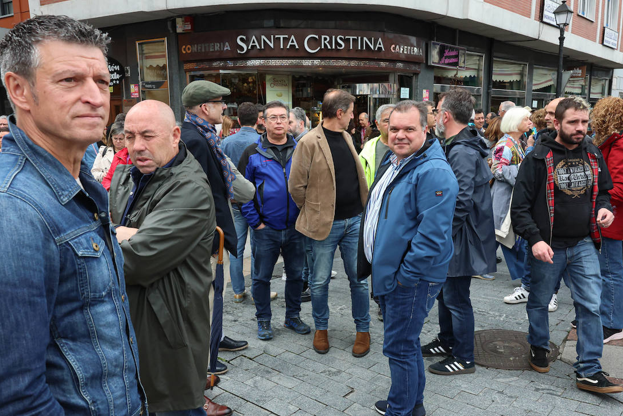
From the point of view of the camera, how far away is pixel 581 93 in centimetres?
2383

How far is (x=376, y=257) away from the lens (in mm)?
3087

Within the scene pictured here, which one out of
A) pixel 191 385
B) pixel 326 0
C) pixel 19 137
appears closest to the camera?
pixel 19 137

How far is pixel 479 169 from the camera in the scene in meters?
3.93

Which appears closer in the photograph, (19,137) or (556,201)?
(19,137)

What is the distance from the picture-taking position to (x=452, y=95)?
13.5 feet

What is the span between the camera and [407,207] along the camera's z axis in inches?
119

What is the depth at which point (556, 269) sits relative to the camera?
373 cm

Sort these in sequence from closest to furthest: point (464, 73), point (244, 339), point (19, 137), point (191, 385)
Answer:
point (19, 137)
point (191, 385)
point (244, 339)
point (464, 73)

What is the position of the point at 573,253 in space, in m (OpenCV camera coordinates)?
(1.96, 0.34, 3.69)

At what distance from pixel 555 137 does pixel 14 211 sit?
380cm

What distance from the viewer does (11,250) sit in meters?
1.10

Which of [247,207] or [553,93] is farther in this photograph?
[553,93]

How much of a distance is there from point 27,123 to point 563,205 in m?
3.52

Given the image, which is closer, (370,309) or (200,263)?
(200,263)

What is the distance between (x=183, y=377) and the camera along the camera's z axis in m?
2.15

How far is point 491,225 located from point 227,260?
84.1 inches

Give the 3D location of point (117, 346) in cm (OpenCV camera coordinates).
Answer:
(-54, 39, 142)

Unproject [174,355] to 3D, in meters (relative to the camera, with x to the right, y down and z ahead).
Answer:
(-0.59, 0.64, 2.16)

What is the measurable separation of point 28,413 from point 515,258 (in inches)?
222

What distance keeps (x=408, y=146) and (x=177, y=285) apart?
5.54ft

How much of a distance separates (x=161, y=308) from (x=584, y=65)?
2529 cm

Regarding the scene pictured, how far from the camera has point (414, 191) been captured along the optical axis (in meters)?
3.02
